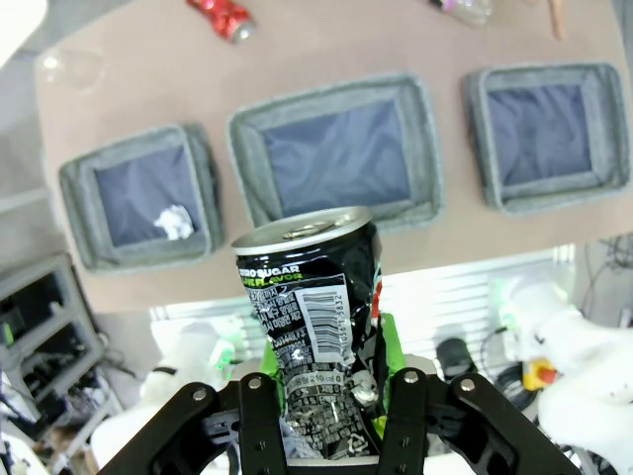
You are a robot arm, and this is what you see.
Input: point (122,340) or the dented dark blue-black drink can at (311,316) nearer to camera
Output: The dented dark blue-black drink can at (311,316)
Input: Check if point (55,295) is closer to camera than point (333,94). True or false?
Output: False
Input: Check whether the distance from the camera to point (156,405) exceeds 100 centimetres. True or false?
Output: False
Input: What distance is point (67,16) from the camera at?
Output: 127.5 centimetres
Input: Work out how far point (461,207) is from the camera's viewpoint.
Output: 56.8 centimetres
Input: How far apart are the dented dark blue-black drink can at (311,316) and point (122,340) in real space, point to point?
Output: 205.1 centimetres
